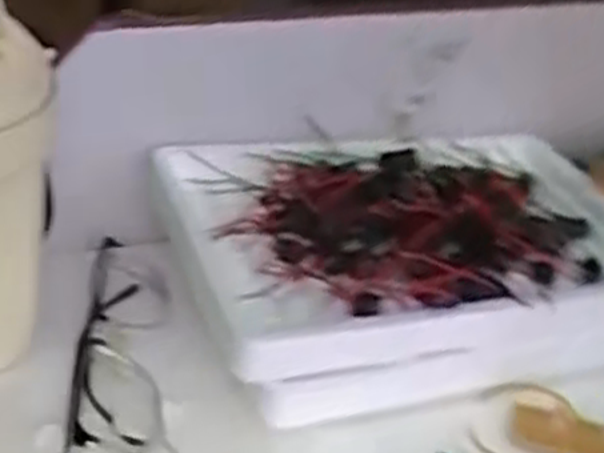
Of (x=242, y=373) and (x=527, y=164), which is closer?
(x=242, y=373)

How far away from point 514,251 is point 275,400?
0.463 ft

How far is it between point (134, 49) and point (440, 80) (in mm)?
188

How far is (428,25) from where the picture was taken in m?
0.548

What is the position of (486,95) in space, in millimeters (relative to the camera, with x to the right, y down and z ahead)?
(114, -82, 626)

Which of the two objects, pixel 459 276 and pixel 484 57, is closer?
pixel 459 276

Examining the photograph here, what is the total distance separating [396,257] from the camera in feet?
1.527

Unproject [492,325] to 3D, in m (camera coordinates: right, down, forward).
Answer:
(0.086, 0.045, 0.455)

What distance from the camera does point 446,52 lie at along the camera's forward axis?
560mm

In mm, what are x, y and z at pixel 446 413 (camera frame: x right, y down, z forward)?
(68, 88, 469)

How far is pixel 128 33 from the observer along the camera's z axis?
47.4 cm

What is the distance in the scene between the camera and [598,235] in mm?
549

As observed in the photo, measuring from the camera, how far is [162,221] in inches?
21.04

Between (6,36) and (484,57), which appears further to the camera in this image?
(484,57)

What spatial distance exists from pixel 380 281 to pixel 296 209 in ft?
0.192

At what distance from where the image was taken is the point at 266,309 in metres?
0.441

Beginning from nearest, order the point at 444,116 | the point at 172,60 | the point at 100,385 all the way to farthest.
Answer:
the point at 100,385, the point at 172,60, the point at 444,116

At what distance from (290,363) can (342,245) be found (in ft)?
0.226

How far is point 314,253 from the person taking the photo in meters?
0.458

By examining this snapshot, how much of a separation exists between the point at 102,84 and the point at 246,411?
18.2 centimetres

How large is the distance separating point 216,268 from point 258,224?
0.115 feet

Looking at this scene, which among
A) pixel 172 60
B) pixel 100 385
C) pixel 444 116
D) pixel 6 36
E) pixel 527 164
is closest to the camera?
pixel 6 36

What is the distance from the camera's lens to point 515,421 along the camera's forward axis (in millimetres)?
470
